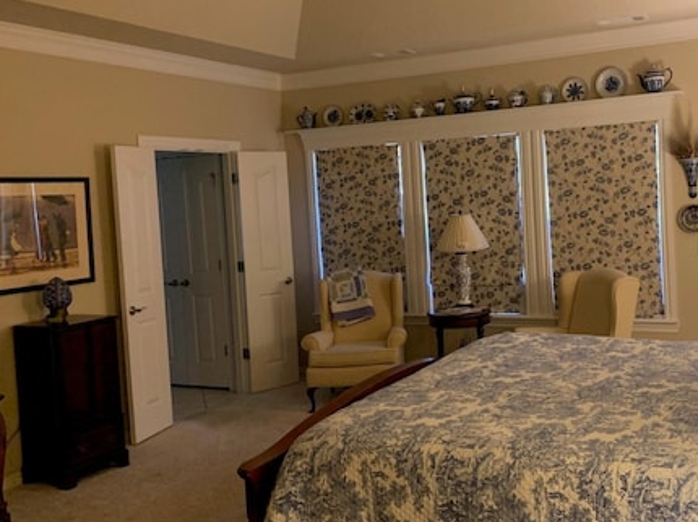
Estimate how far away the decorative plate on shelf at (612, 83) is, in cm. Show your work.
Edges: (594, 82), (627, 82)
Physical size ≈ 24.5 cm
Apparent size = 627 - 594 = 33 px
Focal length ≈ 750 px
Depth = focal length × physical size / apparent size = 750 × 24.5 / 33 = 556.8 cm
